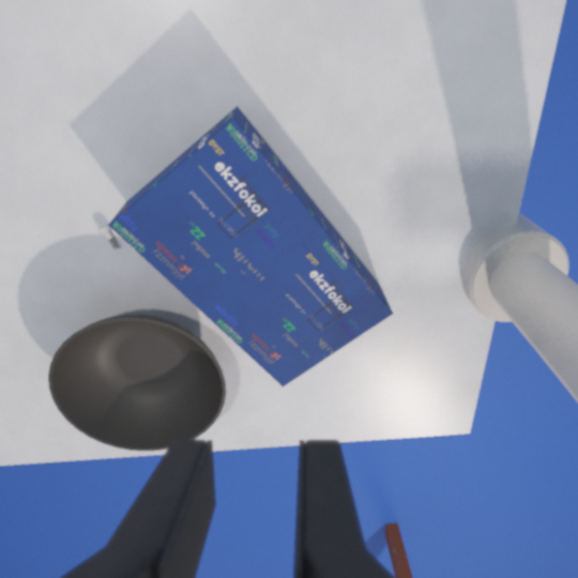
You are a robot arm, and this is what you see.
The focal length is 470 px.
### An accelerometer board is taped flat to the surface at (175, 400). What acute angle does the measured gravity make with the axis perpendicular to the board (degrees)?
43

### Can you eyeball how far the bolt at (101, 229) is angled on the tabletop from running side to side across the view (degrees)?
68

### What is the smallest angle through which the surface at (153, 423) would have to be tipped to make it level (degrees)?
56

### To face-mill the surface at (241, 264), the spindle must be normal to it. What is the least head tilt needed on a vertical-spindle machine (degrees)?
0

